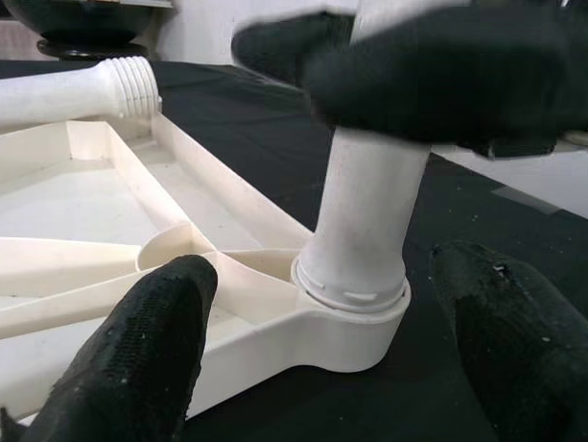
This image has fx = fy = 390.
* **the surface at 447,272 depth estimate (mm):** 87
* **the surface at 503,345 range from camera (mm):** 66
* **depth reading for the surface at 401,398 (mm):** 169
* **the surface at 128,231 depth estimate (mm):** 248
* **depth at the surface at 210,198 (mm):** 297
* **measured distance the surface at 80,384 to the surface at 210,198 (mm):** 245
